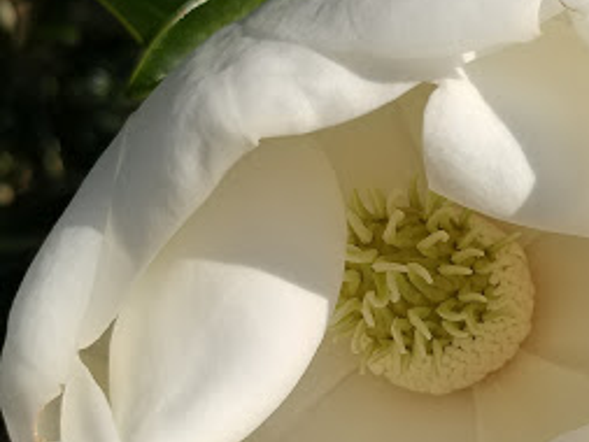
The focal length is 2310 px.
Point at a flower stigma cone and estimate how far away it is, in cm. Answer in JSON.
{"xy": [431, 291], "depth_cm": 31.9}
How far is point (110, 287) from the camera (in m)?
0.275
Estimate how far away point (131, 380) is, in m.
0.286
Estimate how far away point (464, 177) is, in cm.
27.6
